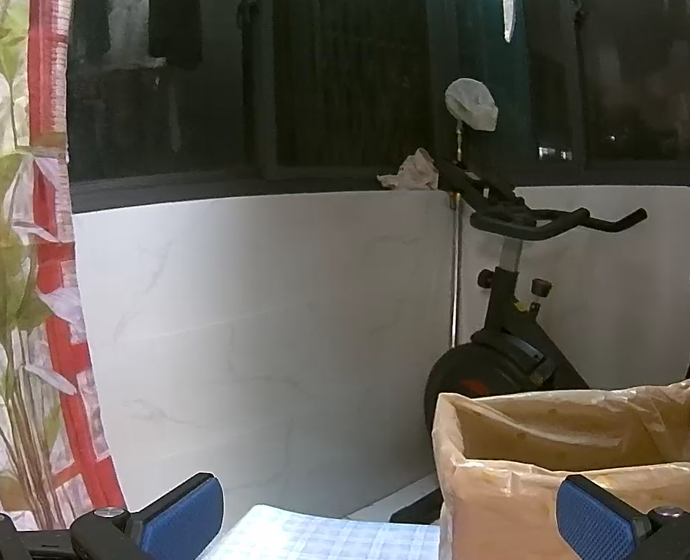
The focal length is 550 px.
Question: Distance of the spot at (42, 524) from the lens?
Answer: About 58.2cm from the camera.

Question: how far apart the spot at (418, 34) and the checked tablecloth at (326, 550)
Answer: That's roughly 180.8cm.

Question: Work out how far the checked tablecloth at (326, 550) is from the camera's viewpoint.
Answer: Approximately 63.4cm.

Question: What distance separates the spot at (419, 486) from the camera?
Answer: Roughly 170.4cm from the viewpoint.

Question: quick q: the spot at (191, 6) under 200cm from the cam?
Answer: Yes.

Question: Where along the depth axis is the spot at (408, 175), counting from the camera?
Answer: That's 174.6cm.

